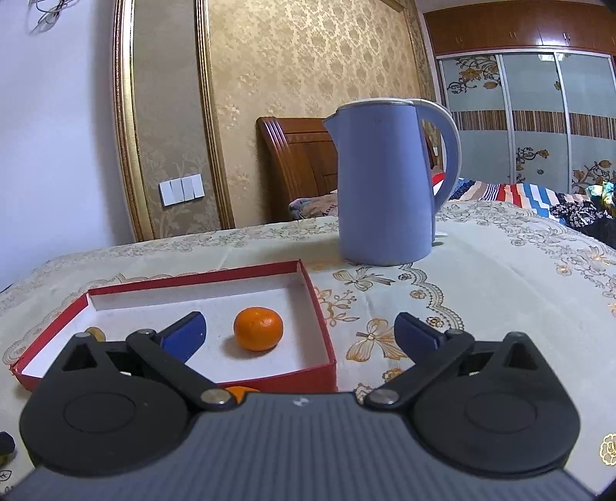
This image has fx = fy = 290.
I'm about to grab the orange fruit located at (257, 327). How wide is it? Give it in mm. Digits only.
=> 45
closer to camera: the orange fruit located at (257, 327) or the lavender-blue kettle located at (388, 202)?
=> orange fruit
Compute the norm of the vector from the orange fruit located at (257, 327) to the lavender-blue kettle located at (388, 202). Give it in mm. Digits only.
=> 244
